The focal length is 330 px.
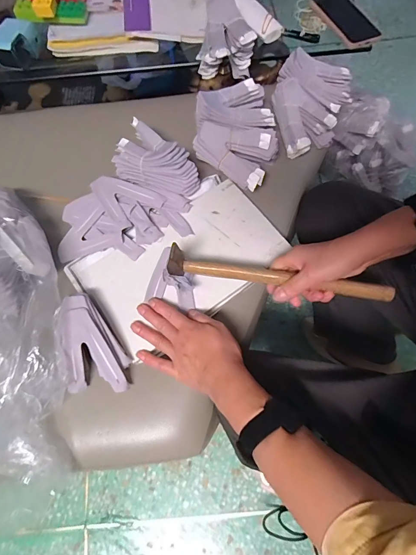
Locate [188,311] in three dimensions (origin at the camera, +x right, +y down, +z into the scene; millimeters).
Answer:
(-28, 46, 467)

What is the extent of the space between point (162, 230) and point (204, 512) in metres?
0.581

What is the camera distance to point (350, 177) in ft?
2.915

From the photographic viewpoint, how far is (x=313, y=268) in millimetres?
399

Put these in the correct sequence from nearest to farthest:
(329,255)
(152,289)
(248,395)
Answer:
(248,395), (329,255), (152,289)

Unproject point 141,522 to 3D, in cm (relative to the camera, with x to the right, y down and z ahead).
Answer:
(-13.5, 49.5, 69.3)

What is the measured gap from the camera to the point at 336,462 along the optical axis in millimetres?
287

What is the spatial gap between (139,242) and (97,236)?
0.225ft

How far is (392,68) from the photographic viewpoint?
1.162m

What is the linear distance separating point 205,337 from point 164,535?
0.528 metres

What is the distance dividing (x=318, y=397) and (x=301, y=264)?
0.157 m

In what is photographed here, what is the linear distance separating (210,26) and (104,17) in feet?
0.751

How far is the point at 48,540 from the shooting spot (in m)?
0.687

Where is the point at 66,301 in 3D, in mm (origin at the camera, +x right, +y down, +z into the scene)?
(-191, 32, 445)

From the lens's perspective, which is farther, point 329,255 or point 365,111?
point 365,111

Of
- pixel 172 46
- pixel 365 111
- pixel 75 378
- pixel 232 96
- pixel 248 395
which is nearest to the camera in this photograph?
pixel 248 395

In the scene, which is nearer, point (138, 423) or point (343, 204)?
point (138, 423)

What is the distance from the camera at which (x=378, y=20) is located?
4.047 ft

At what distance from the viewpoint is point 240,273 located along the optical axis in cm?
43.2

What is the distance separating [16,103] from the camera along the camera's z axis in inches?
44.31

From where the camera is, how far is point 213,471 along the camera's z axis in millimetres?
725

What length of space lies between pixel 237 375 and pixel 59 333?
0.784 ft

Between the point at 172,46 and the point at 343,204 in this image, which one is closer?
the point at 343,204
